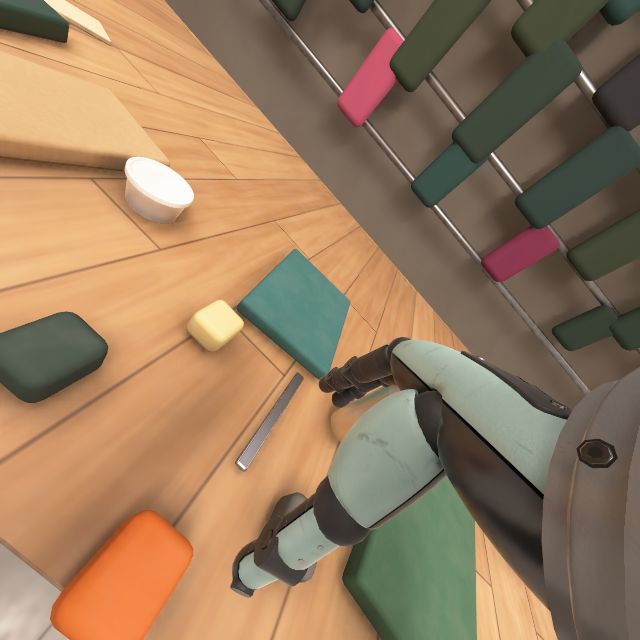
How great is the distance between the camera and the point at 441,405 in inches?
2.78

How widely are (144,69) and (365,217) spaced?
1.536 metres

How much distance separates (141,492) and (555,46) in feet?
6.665

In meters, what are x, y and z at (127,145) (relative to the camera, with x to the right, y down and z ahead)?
(-0.319, -0.289, 0.443)

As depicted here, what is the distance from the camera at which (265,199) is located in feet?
2.490

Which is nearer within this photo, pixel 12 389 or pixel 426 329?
pixel 12 389

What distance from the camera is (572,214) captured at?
63.19 inches

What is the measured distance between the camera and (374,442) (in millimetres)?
72

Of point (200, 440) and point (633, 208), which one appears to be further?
point (633, 208)

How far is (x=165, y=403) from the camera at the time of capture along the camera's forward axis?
0.995 feet

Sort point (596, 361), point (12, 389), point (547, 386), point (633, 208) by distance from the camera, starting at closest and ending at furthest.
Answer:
1. point (12, 389)
2. point (633, 208)
3. point (596, 361)
4. point (547, 386)

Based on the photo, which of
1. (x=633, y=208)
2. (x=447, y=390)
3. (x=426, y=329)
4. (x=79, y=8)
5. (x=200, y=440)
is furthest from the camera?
(x=633, y=208)

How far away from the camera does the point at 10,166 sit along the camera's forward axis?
33.2cm

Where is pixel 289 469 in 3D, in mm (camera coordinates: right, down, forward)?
(-41, 201, 360)

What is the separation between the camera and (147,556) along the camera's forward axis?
196mm

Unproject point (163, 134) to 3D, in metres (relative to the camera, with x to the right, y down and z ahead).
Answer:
(-0.348, -0.412, 0.595)

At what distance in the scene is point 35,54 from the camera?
0.466 meters

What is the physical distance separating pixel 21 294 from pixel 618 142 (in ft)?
6.842

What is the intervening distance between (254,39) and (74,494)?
2526 mm

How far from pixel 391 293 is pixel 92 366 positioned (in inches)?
37.42

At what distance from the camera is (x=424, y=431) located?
6.9 centimetres

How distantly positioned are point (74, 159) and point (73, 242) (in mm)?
149

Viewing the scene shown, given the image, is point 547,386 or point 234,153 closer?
point 234,153
